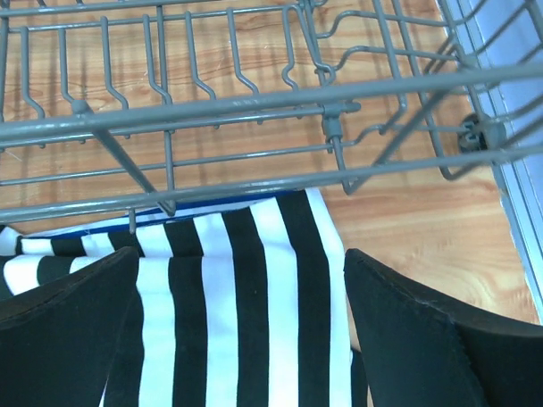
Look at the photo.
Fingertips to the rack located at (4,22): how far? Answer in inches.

approx. 9.8 inches

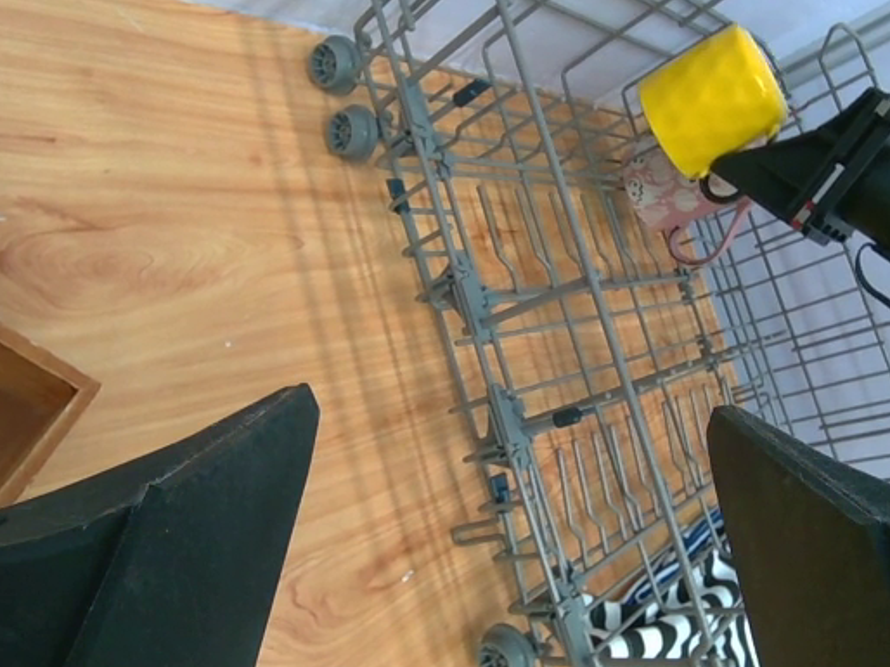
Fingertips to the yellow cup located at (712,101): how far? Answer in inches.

approx. 16.0 inches

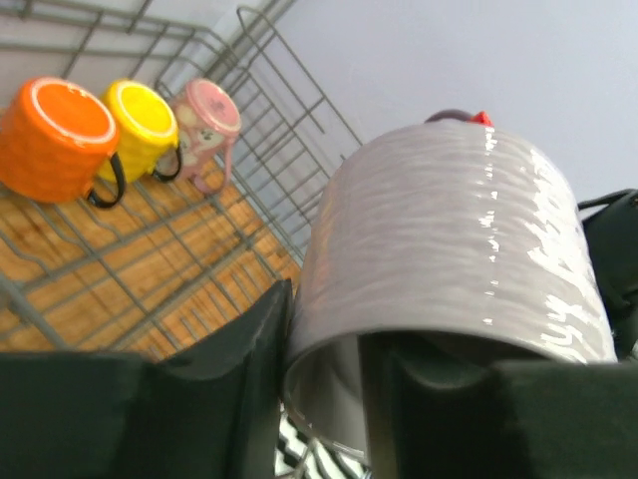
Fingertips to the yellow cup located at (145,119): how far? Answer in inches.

approx. 14.5 inches

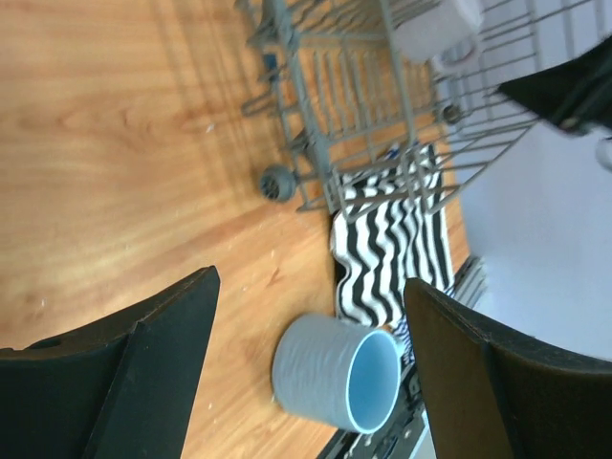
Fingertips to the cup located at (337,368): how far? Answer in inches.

approx. 7.5 inches

